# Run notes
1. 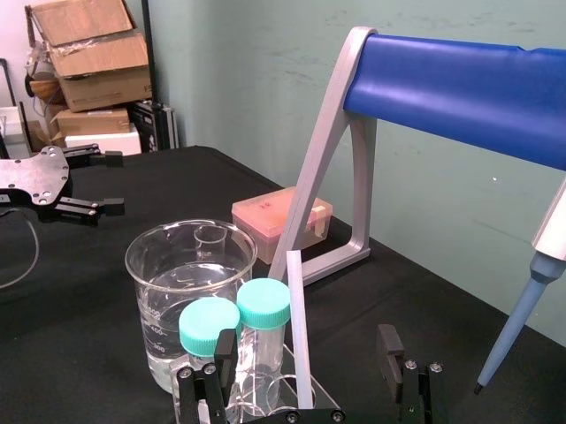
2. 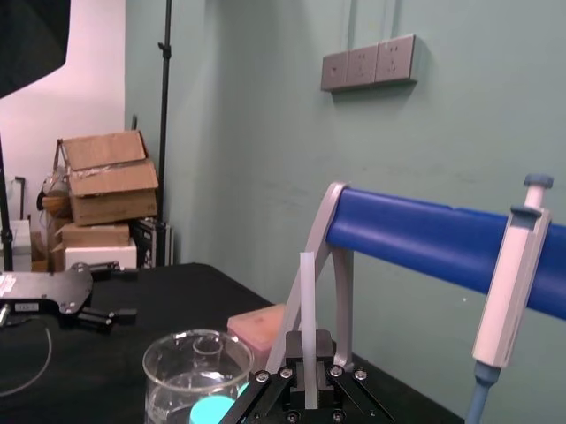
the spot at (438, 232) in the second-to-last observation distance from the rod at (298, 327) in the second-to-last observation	65.3 cm
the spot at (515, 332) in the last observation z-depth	24.9 cm
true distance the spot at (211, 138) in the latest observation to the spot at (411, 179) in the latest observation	96.5 cm
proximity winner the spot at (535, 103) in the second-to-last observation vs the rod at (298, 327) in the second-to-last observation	the rod at (298, 327) in the second-to-last observation
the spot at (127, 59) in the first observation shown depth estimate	159.2 cm
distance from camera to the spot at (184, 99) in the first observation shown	160.1 cm
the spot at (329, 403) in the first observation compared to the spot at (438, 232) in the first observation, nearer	the spot at (329, 403) in the first observation
